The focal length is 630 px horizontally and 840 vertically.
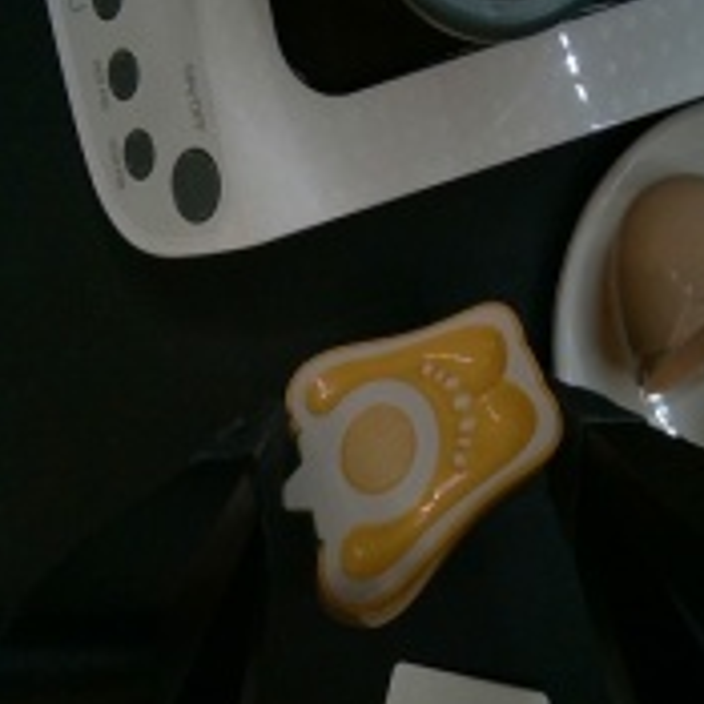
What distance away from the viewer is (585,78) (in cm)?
15.2

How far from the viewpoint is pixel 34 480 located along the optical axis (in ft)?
0.577

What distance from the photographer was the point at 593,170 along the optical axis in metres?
0.173

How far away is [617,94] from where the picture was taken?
152mm

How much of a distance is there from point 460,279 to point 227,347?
6.6 cm

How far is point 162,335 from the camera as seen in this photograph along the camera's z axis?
17.5 centimetres

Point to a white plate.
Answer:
(633, 215)

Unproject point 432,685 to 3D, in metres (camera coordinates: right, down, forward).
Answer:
(0.023, 0.072, 0.182)

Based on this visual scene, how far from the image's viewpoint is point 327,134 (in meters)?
0.152

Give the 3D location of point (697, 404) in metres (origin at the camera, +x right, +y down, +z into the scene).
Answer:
(0.098, 0.011, 0.174)

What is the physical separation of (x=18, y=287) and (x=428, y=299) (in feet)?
0.366

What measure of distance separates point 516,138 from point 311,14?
5.6 cm

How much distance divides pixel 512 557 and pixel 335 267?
80 mm

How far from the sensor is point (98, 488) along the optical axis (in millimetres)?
176

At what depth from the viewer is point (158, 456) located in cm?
17.7
